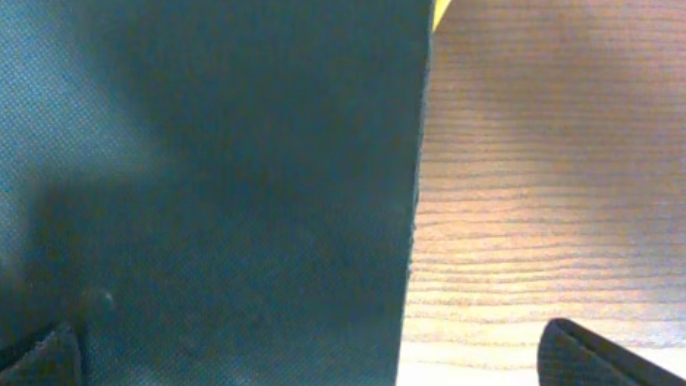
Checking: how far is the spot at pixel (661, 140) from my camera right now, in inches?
Looks like 9.2 inches.
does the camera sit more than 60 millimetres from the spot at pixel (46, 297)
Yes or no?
Yes.
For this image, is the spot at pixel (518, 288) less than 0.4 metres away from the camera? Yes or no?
Yes.
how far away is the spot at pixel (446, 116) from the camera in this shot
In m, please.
About 0.210 metres from the camera.
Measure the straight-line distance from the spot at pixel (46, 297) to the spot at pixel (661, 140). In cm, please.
approx 25.6 centimetres
